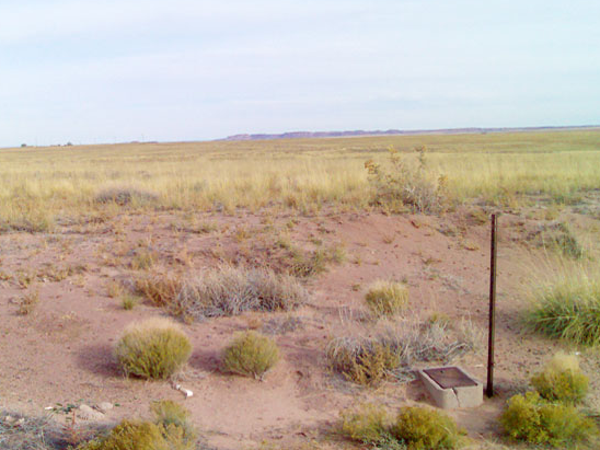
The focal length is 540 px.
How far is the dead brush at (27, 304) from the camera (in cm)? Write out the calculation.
Edges: (34, 290), (22, 315)
True size across the view ≈ 38.7 cm
Size in the image = √((34 - 22)² + (315 - 290)²) = 28 px
Depth = focal length × true size / size in the image = 540 × 38.7 / 28 = 746.4 cm
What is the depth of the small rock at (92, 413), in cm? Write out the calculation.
Edges: (78, 406), (102, 419)
True size across the view ≈ 24.1 cm
Size in the image = √((102 - 78)² + (419 - 406)²) = 27 px
Depth = focal length × true size / size in the image = 540 × 24.1 / 27 = 482.0 cm
